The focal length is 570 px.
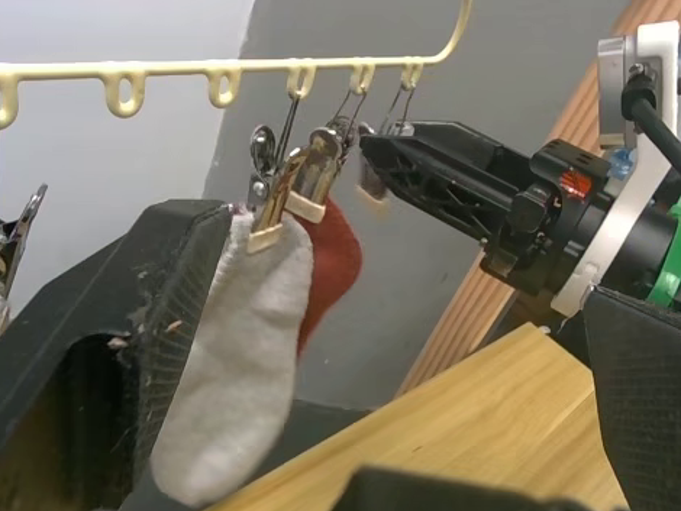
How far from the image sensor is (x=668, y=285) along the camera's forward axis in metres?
0.19

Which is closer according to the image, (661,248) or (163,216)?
(163,216)

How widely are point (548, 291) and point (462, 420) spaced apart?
269 millimetres

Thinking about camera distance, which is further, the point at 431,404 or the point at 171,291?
the point at 431,404

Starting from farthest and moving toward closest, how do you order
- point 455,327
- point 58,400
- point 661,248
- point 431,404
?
point 455,327 → point 431,404 → point 661,248 → point 58,400

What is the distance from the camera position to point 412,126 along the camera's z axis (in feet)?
0.71

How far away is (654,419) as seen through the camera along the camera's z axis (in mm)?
81

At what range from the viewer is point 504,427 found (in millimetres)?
444

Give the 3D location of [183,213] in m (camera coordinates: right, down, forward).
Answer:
(-0.023, -0.006, 0.085)

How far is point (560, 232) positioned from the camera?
0.639 ft

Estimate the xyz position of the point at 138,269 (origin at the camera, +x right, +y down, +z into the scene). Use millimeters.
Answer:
(-25, 2, 72)

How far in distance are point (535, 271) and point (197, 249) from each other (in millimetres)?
152

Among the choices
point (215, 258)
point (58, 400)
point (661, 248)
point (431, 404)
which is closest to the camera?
point (58, 400)

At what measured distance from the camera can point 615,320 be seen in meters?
0.10

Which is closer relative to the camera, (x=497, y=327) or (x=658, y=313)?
(x=658, y=313)

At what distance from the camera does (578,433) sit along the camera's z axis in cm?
44.7

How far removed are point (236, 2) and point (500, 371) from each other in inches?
31.98

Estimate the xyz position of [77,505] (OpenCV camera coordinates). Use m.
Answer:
(-0.032, 0.031, 0.072)

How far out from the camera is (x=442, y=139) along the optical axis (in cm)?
21.6

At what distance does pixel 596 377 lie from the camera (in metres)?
0.10

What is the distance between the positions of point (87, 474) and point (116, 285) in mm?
23

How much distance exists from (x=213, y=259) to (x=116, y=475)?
0.03 meters
